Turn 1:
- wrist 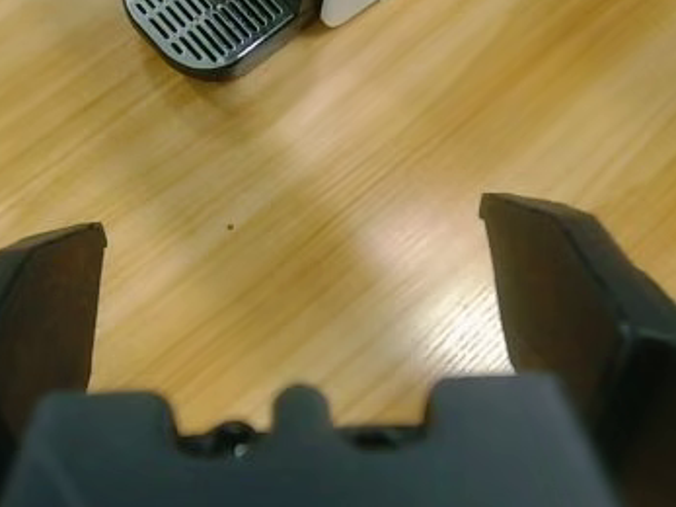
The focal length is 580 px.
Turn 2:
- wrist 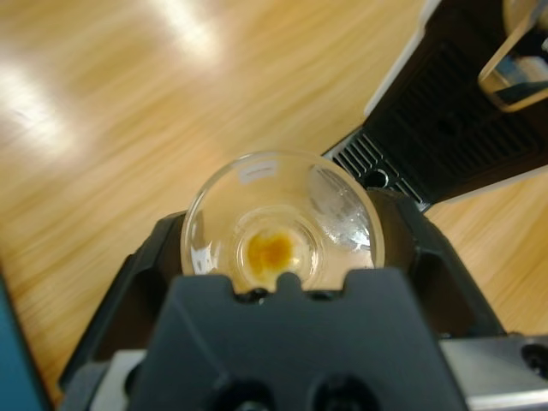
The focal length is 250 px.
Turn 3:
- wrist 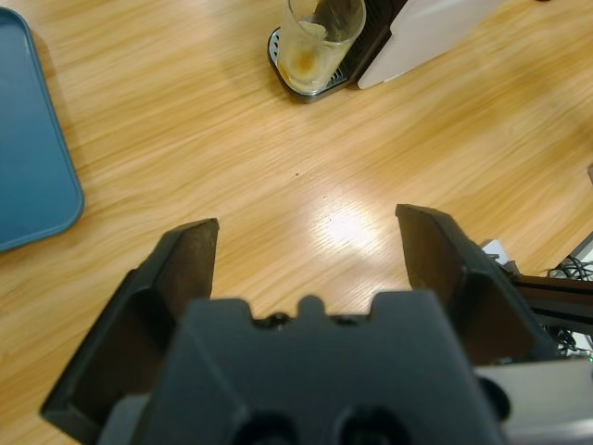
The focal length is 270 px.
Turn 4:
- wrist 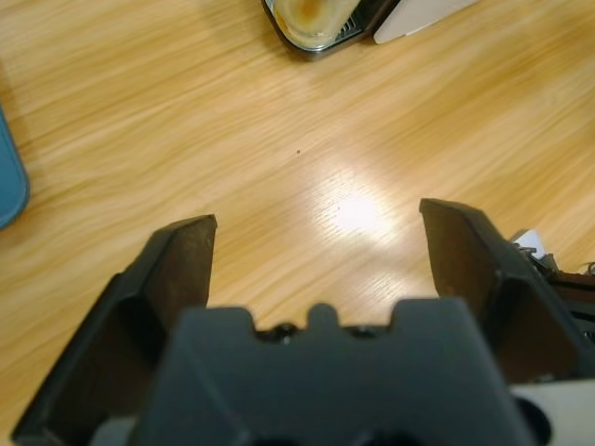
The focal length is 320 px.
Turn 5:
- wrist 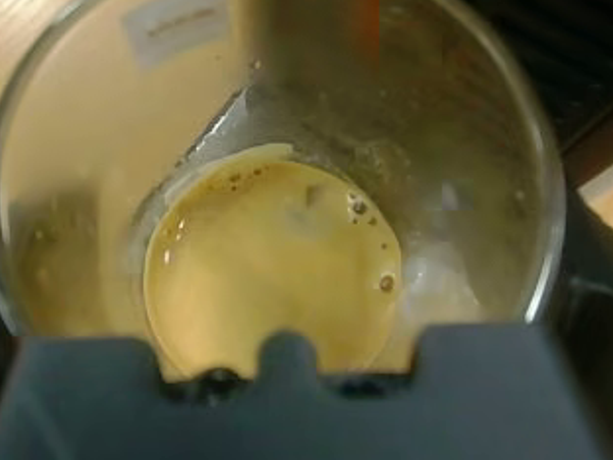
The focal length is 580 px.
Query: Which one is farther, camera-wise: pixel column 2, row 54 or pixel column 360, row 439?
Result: pixel column 2, row 54
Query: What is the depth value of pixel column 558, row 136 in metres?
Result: around 0.109 m
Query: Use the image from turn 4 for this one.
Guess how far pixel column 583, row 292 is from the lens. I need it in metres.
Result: around 0.291 m
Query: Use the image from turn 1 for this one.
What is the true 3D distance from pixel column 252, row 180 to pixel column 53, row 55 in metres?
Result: around 0.138 m
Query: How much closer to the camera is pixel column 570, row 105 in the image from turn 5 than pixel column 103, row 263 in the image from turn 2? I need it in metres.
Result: 0.093 m
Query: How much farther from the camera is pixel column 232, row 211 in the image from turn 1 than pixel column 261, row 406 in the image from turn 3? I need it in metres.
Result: 0.287 m
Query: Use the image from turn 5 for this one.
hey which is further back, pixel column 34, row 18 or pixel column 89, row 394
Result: pixel column 34, row 18
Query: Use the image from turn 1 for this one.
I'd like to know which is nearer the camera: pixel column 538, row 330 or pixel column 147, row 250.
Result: pixel column 538, row 330
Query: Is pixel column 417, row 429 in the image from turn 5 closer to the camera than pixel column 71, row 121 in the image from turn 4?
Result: yes
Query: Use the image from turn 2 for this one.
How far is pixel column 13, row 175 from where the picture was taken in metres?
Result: around 0.200 m
